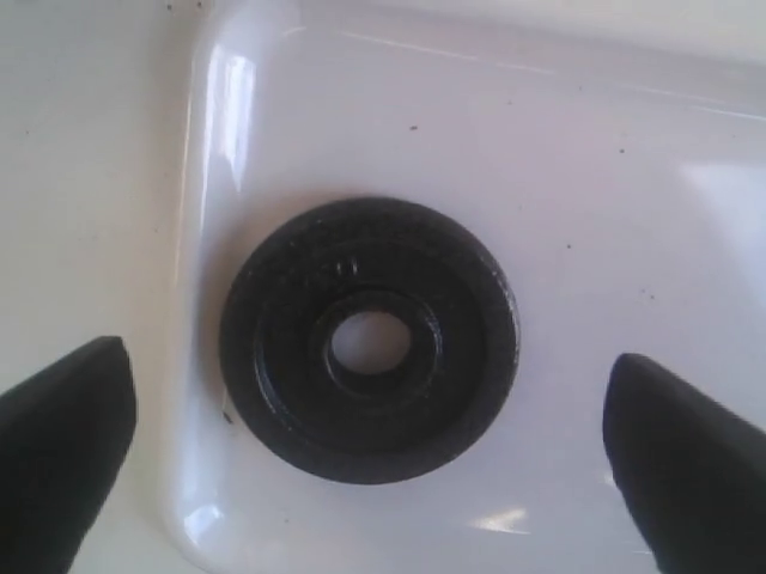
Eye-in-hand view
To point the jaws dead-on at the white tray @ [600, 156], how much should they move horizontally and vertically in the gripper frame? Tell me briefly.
That's 6.9 centimetres to the right and 3.8 centimetres up.
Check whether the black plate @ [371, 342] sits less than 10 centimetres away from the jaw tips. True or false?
True
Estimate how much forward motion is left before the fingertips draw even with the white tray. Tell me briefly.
Close to 8.0 centimetres.
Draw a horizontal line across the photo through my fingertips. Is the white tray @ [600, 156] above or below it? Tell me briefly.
In the photo, the white tray @ [600, 156] is above the fingertips.
